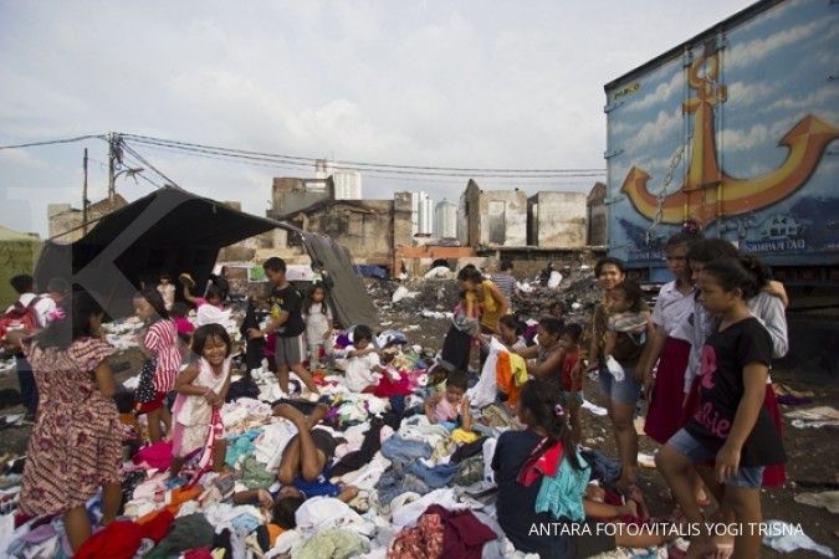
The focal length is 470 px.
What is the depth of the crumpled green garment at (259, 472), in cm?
335.2
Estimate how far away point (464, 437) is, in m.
3.91
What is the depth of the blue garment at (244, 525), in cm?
281.6
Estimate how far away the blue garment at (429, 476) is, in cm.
331.6
